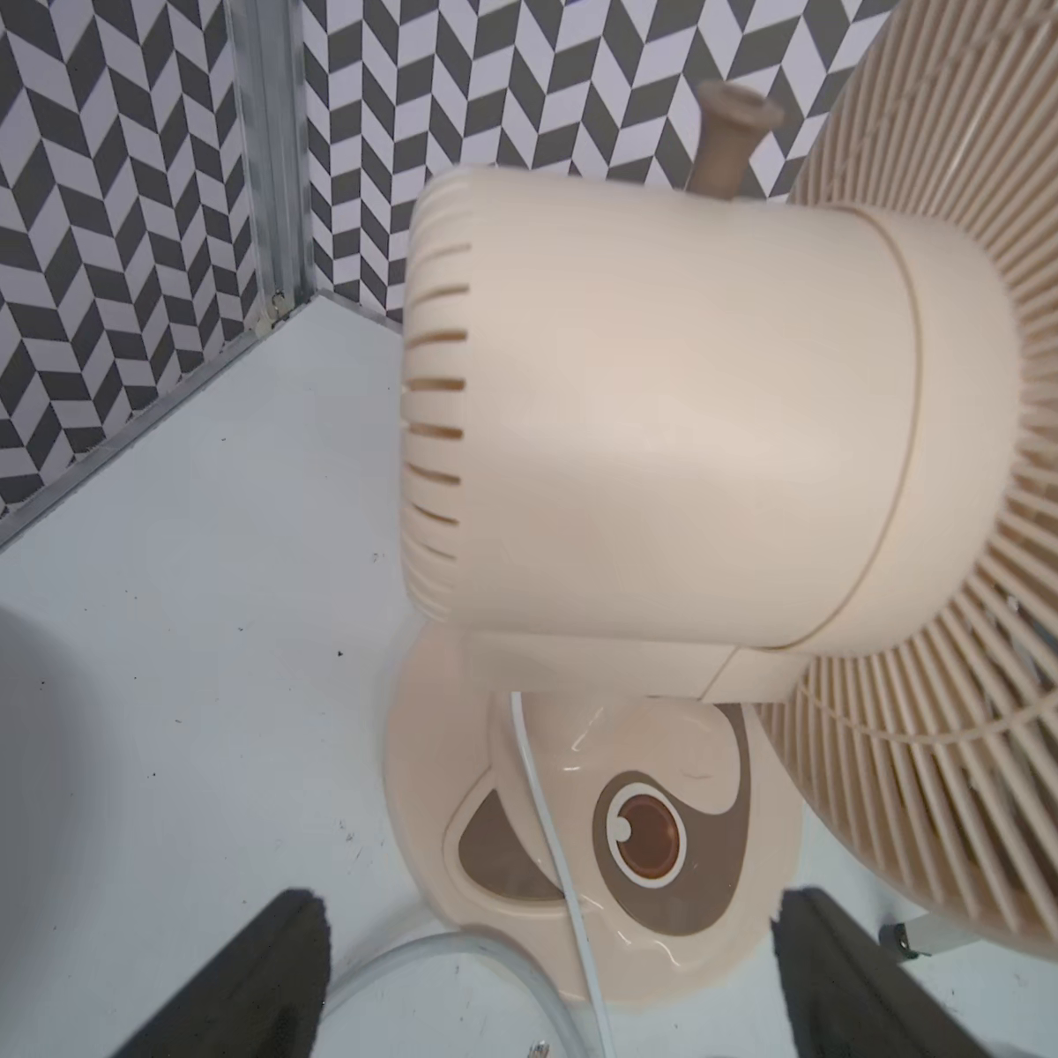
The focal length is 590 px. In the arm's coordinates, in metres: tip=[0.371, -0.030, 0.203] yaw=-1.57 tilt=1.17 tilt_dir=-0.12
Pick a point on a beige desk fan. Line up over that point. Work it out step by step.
Beige desk fan: at (679, 411)
Where the gripper would land: (371, 992)
Offset right in the picture ≈ 0.022 m
Offset up in the picture ≈ 0.063 m
Picture right, in the arm's axes = (cos(yaw), sin(yaw)) = (cos(-1.57), sin(-1.57)) = (0.001, -1.000)
Picture up, in the arm's axes = (-sin(yaw), cos(yaw)) = (1.000, 0.001)
Move = offset right × picture right + offset up × picture up = 0.022 × (0.001, -1.000) + 0.063 × (1.000, 0.001) = (0.063, -0.022) m
New position = tip + move = (0.371, -0.030) + (0.063, -0.022) = (0.434, -0.052) m
Length of the move = √(0.063² + (-0.022)²) = 0.067 m
Lined up before the move (within 0.02 m)? 0.067 ≥ 0.02, so no
